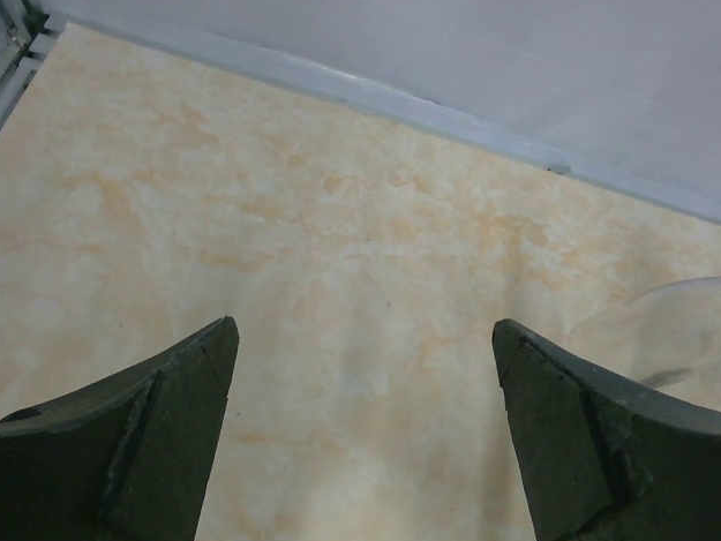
Q: Which has the larger depth value, the spot at (507, 302) or the spot at (501, 520)? Answer in a sentence.
A: I'd go with the spot at (507, 302).
Q: So how far away from us is the spot at (118, 384) in this picture? Tell me briefly.
A: Approximately 9.1 cm.
Q: What is the depth value of the spot at (107, 518)? Tell me briefly.
A: Maybe 7.6 cm.
Q: Find the distance between the spot at (501, 520) and the spot at (507, 302). Answer in a sentence.
A: That's roughly 17.4 cm.
Q: Find the depth of the spot at (406, 173). Tell me briefly.
A: Estimated at 42.9 cm.
